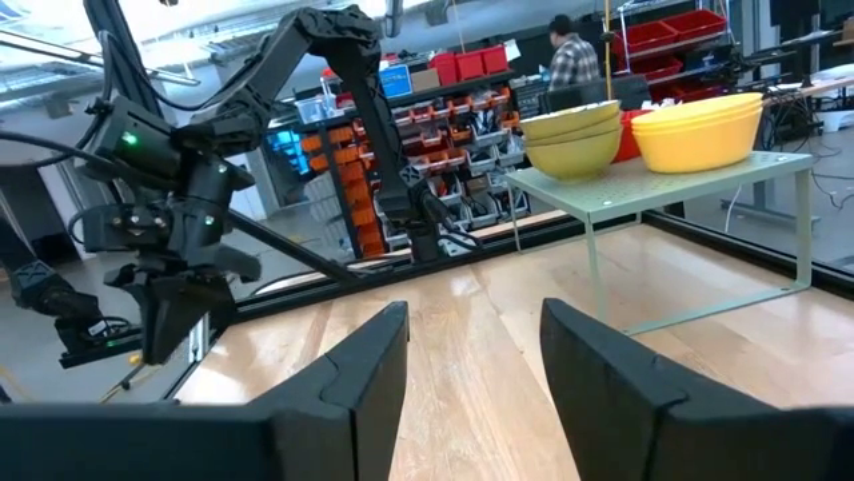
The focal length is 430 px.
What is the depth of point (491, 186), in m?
2.327
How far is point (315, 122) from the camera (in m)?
2.602
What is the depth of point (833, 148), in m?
3.424
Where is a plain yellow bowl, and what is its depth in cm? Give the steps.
Position in the image: (570, 161)
Edges: (534, 166), (616, 150)
Size in pixels = sqrt((616 - 534)^2 + (166 - 150)^2) = 84 px
Physical size ≈ 9.2 cm
Depth = focal length * physical size / size in pixels = 430 * 9.2 / 84 = 47.1 cm
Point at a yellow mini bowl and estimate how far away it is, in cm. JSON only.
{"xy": [710, 108], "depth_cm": 39.6}
